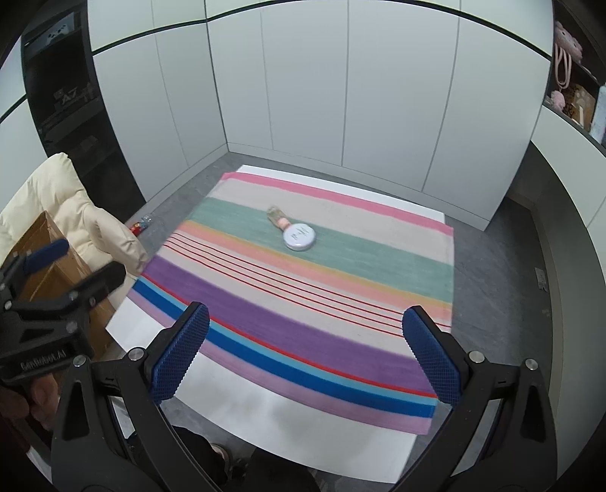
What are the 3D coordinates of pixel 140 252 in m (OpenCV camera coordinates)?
(-0.348, 0.030, 0.408)

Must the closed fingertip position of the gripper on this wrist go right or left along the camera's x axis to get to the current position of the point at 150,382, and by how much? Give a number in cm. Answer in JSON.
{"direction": "left", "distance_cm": 5.2}

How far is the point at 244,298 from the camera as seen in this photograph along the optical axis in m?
0.36

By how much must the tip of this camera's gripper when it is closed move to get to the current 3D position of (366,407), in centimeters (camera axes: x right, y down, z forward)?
(8.2, 18.8, 11.4)

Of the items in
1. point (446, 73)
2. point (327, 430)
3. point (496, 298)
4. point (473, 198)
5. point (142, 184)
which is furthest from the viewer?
point (142, 184)

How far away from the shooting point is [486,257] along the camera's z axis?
0.93m

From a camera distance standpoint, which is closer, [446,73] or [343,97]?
[446,73]

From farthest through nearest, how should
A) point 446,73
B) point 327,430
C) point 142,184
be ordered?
point 142,184 → point 446,73 → point 327,430

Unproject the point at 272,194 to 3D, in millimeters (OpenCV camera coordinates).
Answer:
(-72, -102, 529)

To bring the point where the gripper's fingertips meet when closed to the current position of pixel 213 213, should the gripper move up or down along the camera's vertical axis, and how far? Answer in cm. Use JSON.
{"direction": "up", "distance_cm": 9.2}

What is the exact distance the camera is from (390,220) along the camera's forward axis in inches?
18.35

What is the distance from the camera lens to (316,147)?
1263 millimetres

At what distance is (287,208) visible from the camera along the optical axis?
49.5 cm

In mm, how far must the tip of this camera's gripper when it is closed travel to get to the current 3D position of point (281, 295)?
242

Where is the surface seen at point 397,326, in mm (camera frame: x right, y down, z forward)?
(143, 134, 319)

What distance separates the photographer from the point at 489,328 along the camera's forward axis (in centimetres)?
69.8

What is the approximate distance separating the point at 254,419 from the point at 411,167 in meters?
1.19

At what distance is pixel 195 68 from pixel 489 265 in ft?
6.52

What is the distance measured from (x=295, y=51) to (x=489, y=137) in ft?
3.29

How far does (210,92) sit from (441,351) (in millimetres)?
1670

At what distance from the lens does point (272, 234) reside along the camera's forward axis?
44.8cm

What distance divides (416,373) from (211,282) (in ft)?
1.18

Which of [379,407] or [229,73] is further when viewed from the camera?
[229,73]

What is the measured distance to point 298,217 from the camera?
47.6 centimetres

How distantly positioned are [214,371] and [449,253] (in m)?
0.47

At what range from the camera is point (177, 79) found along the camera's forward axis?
964 millimetres
